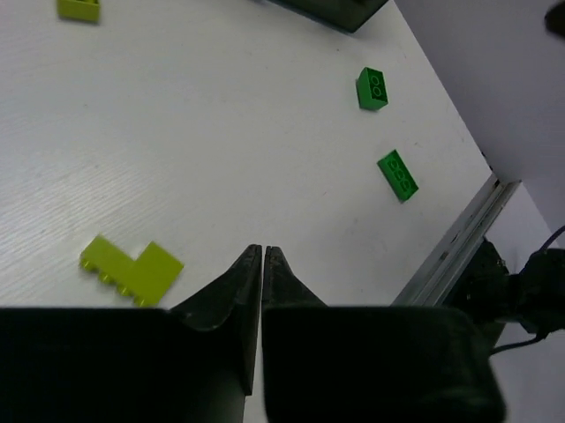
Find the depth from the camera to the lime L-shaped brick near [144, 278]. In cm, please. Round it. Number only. 25
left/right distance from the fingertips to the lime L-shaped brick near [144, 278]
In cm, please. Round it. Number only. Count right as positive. -9
